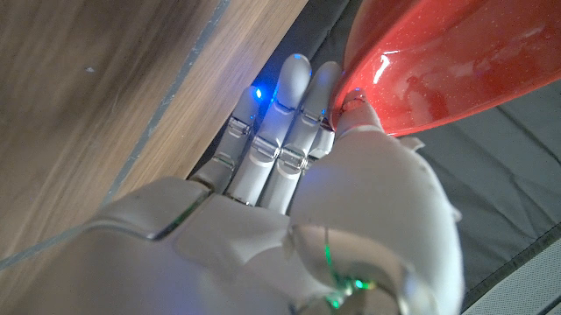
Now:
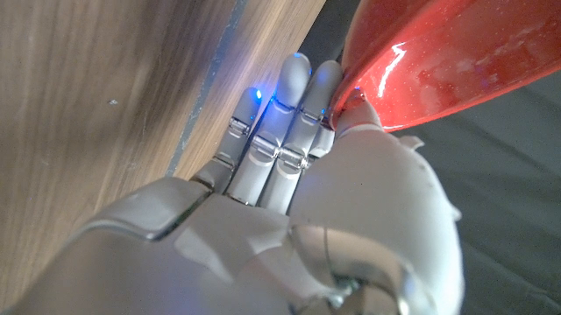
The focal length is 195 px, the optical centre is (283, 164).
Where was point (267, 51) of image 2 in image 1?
[241, 53]
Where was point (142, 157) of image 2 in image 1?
[106, 136]
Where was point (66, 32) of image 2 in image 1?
out of view
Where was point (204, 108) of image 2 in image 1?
[177, 96]
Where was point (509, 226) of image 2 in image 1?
hidden
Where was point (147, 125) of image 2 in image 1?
[118, 102]
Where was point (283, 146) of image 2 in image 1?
moved
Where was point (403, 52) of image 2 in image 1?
hidden
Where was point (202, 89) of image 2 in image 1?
[178, 77]
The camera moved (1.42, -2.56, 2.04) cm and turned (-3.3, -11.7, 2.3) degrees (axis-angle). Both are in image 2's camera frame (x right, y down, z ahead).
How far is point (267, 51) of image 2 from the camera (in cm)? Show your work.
In image 1: (241, 53)
Lens distortion: small, but non-square pixels can throw off triangulation
Estimated depth ~ 31.7 cm
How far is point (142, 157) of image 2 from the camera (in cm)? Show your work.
In image 1: (106, 136)
Lens distortion: small
Corrected for the turn = (106, 136) rotated by (3.3, 11.7, -2.3) degrees = (166, 135)
Shift in x = 166 - 142 = 24 px
Pixels from centre = 166 - 283 = -117 px
Depth = (focal length * move right - pixels from centre * move ahead) / shift = (195 * 1.42 - (-117) * 2.04) / 24 = (276.9 - (-238.68)) / 24 = 515.58 / 24 = 21.5 cm
